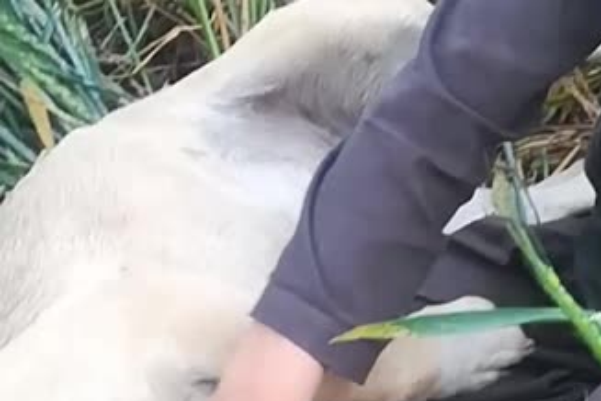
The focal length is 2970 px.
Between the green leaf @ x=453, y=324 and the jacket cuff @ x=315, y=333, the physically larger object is the green leaf.
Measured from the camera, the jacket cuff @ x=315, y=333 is 8ft away.
